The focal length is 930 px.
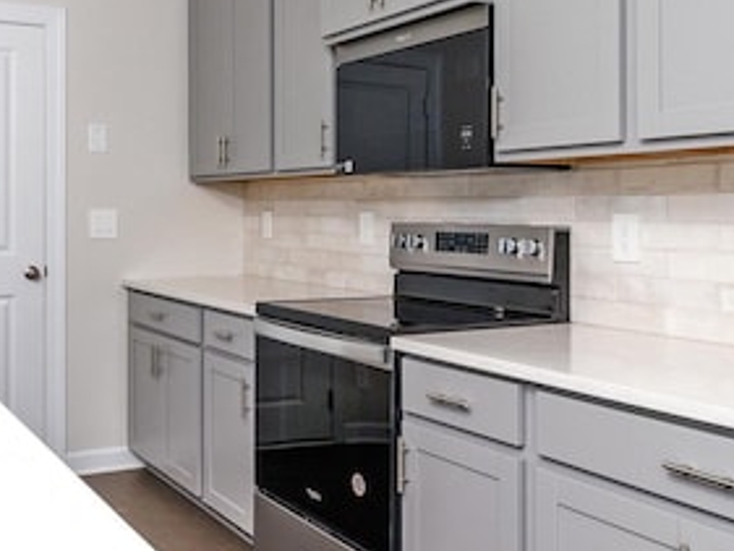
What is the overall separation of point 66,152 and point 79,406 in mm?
1105

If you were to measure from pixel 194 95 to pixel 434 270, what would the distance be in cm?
168

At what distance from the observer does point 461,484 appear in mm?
2152

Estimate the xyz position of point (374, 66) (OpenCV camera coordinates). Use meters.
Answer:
(0.02, -0.64, 2.81)

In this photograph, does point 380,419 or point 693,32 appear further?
point 380,419

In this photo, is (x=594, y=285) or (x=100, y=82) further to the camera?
(x=100, y=82)

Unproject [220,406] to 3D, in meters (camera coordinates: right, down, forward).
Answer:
(-0.52, 0.45, 3.26)

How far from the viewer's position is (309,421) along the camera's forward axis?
8.78 ft

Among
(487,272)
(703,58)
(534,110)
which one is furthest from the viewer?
(487,272)

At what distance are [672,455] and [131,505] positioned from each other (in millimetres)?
2521

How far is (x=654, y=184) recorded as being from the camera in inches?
95.7

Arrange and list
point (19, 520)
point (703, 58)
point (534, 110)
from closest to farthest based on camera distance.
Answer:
1. point (19, 520)
2. point (703, 58)
3. point (534, 110)

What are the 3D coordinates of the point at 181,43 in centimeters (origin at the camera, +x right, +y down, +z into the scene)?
(-85, -107, 414)

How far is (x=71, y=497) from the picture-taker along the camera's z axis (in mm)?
1000

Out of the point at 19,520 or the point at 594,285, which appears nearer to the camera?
the point at 19,520

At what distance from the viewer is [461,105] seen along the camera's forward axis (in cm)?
250

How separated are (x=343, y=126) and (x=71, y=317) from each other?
1.65 metres

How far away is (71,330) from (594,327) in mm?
2317

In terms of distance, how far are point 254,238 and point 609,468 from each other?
9.02 feet

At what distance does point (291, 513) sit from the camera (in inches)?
110

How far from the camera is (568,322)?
2.63m

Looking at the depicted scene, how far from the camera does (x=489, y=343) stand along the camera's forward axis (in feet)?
7.31

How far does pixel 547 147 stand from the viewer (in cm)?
228
